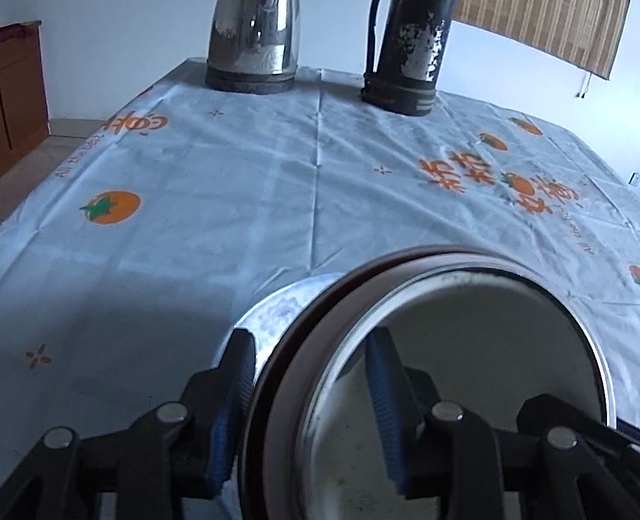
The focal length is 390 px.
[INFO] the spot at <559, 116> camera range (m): 1.8
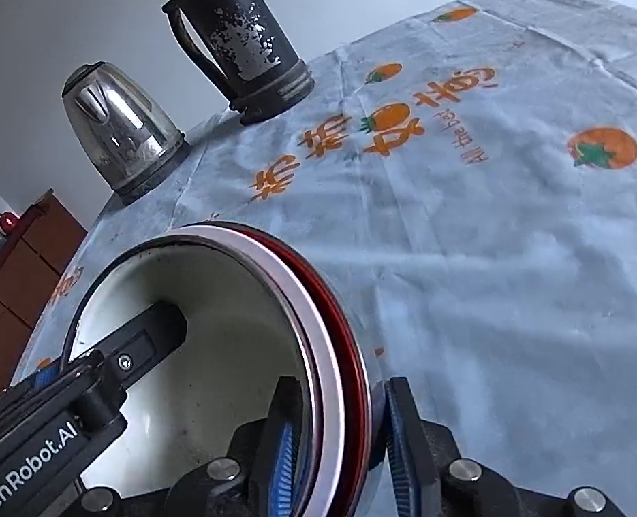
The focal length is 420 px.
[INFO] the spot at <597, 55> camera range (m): 0.3
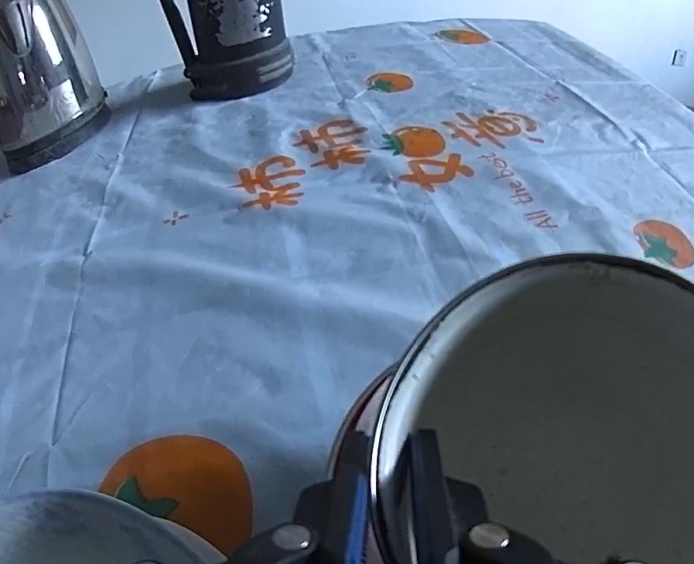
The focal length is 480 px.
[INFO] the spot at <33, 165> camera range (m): 0.5
